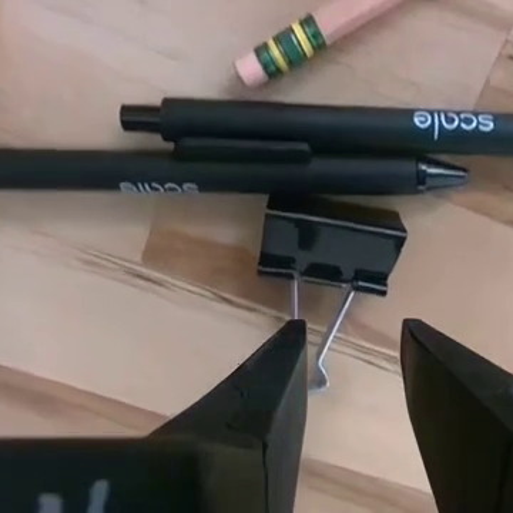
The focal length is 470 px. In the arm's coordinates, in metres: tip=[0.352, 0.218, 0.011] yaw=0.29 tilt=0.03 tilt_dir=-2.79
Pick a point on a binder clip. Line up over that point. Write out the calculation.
Binder clip: pixel (331, 238)
Going straight down, the gripper lands at: (357, 304)
Error right in the image: about -0.008 m
Error up in the image: about 0.022 m
Image right, in the arm's axes = (cos(yaw), sin(yaw)) = (cos(0.29), sin(0.29)) = (0.958, 0.286)
Image up, in the arm's axes = (-sin(yaw), cos(yaw)) = (-0.286, 0.958)
Move = error right * image right + error up * image up = -0.008 * (0.958, 0.286) + 0.022 * (-0.286, 0.958) = (-0.014, 0.019) m
New position = tip + move = (0.352, 0.218) + (-0.014, 0.019) = (0.338, 0.237) m
Length of the move = sqrt((-0.014)^2 + 0.019^2) = 0.024 m
Lined up before the move (within 0.02 m)? 0.024 >= 0.02, so no
